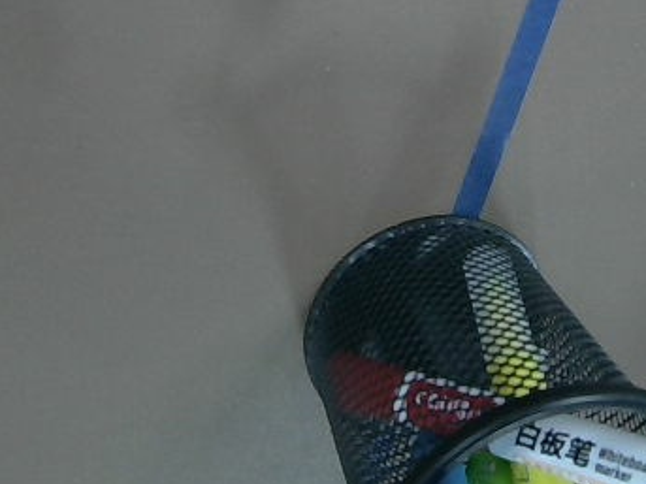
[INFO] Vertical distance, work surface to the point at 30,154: 0.0 centimetres
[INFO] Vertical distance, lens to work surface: 23.6 centimetres
